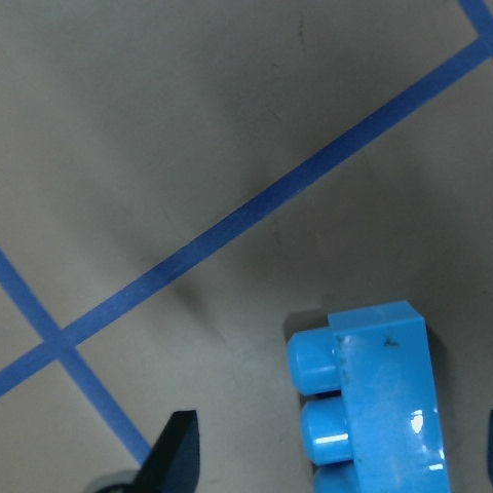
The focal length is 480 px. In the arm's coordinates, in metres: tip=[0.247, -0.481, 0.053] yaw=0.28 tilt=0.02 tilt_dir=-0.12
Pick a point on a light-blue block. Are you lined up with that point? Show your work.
Light-blue block: at (374, 441)
Going straight down, the gripper lands at: (341, 394)
Offset right in the picture ≈ 0.012 m
Offset up in the picture ≈ -0.018 m
Picture right, in the arm's axes = (cos(yaw), sin(yaw)) = (cos(0.28), sin(0.28)) = (0.961, 0.276)
Picture up, in the arm's axes = (-sin(yaw), cos(yaw)) = (-0.276, 0.961)
Move = offset right × picture right + offset up × picture up = 0.012 × (0.961, 0.276) + (-0.018) × (-0.276, 0.961) = (0.017, -0.014) m
New position = tip + move = (0.247, -0.481) + (0.017, -0.014) = (0.264, -0.495) m
Length of the move = √(0.017² + (-0.014)²) = 0.022 m
Lined up (within 0.02 m)? 0.022 ≥ 0.02, so no
